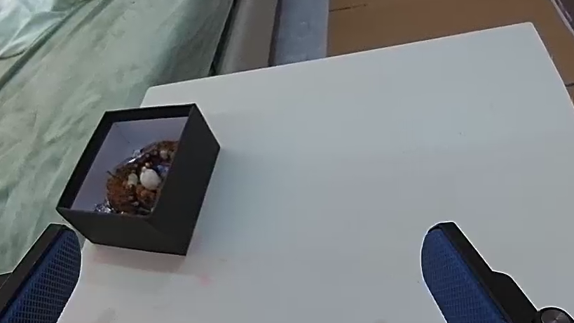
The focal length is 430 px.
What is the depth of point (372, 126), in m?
0.356
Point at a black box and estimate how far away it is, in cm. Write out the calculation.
Position in the image: (123, 133)
Edges: (116, 246), (161, 107)
Span in pixels = √((161 − 116)² + (246 − 107)²) = 146 px
Real span ≈ 12.9 cm
Distance = focal length × real span / span in pixels = 430 × 12.9 / 146 = 38.0 cm
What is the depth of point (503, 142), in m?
0.292
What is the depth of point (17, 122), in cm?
58.4
